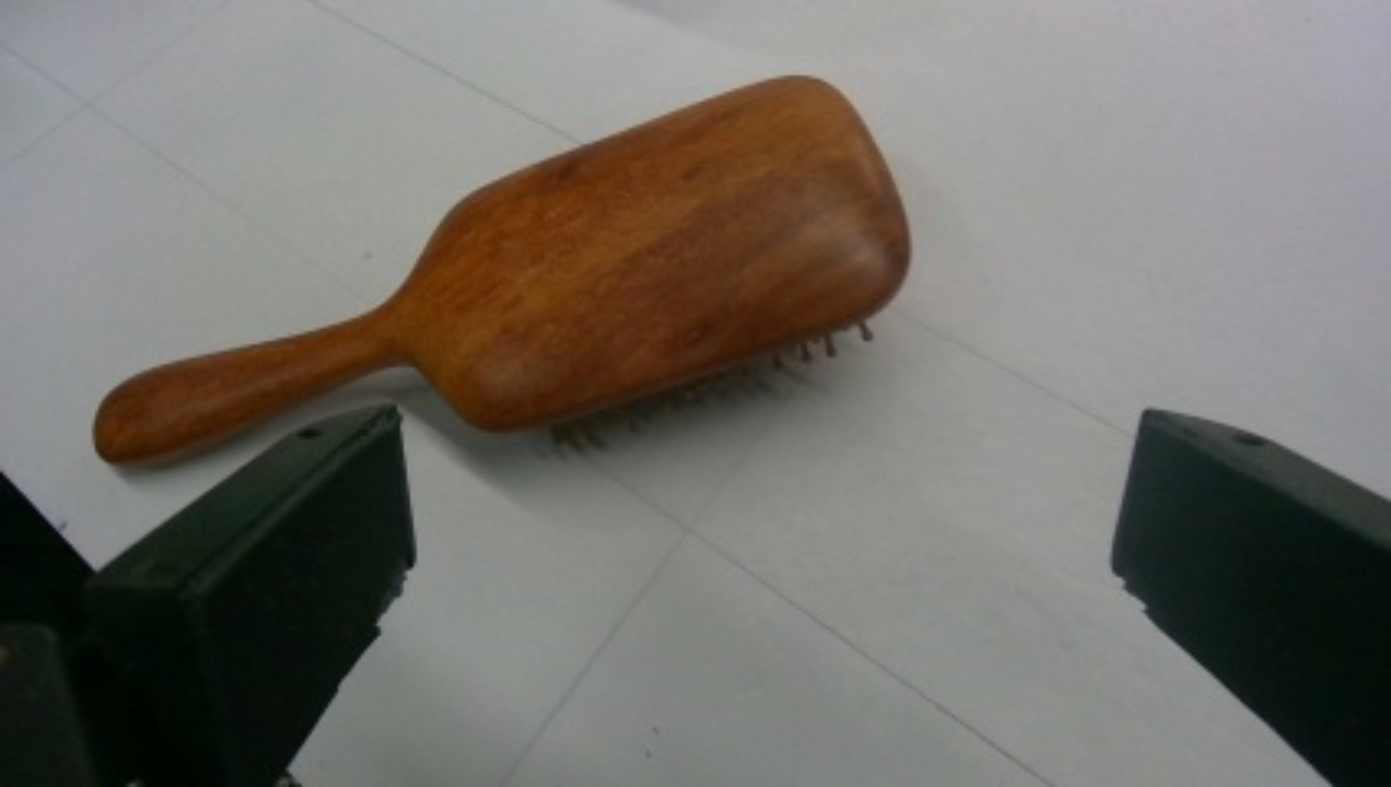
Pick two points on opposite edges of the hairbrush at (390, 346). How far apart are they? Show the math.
Actual size ≈ 23.5 cm
Edge pixels: (96, 447), (891, 175)
Apparent size = √((891 − 96)² + (447 − 175)²) = 840 px
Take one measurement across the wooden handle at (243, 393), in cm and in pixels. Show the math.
Actual size ≈ 2.1 cm
Edge pixels: (230, 353), (253, 421)
Apparent size = √((253 − 230)² + (421 − 353)²) = 72 px
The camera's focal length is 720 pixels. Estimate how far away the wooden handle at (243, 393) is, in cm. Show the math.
Depth = focal length × actual size ÷ apparent size = 720 × 2.1 ÷ 72 = 21.0 cm
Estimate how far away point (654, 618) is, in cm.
19.0
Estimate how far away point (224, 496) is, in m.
0.069
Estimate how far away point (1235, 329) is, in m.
0.212
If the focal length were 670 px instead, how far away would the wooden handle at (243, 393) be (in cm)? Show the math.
Depth = focal length × actual size ÷ apparent size = 670 × 2.1 ÷ 72 = 19.5 cm
